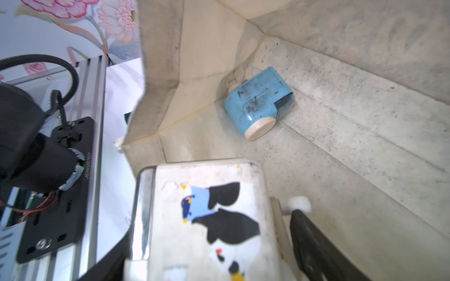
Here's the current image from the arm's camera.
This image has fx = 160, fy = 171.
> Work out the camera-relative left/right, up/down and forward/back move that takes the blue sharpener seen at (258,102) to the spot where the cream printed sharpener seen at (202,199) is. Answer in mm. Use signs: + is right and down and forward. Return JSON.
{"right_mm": -60, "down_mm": 67, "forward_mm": -144}
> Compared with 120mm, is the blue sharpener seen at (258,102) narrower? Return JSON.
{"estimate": true}
